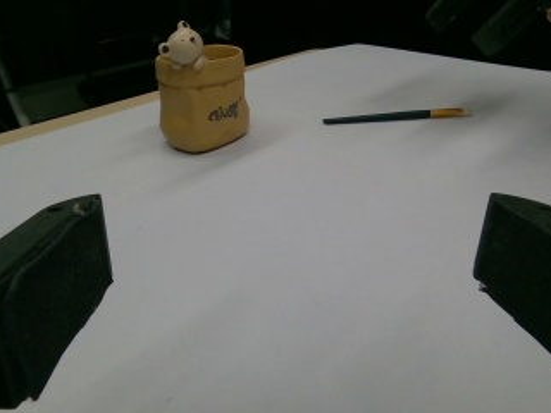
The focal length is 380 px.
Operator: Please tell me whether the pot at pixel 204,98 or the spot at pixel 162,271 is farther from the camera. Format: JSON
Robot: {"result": "pot at pixel 204,98"}
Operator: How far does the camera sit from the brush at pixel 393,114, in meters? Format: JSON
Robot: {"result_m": 0.388}
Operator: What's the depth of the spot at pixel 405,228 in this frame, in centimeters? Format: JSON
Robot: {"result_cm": 24.0}
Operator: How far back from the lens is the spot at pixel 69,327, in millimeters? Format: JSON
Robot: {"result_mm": 75}
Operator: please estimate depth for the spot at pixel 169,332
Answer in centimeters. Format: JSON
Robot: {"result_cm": 17.8}
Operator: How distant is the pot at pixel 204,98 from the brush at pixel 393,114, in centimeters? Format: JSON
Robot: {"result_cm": 19.7}
